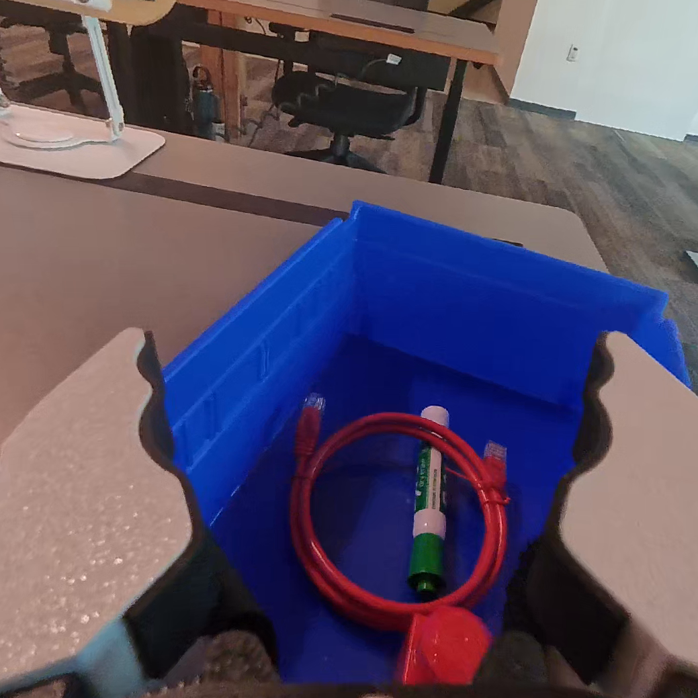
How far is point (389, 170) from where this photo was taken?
283.8 centimetres

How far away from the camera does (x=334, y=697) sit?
0.171 feet

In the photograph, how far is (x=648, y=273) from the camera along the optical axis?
2297 millimetres

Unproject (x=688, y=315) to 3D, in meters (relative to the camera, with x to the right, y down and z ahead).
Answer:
(1.333, -0.129, 2.034)

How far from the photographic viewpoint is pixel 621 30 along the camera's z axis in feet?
13.11

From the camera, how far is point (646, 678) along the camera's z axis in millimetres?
59

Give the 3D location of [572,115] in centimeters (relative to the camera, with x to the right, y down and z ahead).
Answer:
(187.9, -193.2, 441.1)

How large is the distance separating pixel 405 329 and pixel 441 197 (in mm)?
344

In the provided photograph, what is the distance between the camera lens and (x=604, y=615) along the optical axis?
0.206 ft

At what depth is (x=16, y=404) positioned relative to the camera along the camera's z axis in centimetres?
32.6

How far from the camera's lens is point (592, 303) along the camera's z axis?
0.34m

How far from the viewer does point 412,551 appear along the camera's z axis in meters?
0.27

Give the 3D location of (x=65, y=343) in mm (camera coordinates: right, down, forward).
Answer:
(-187, -3, 374)
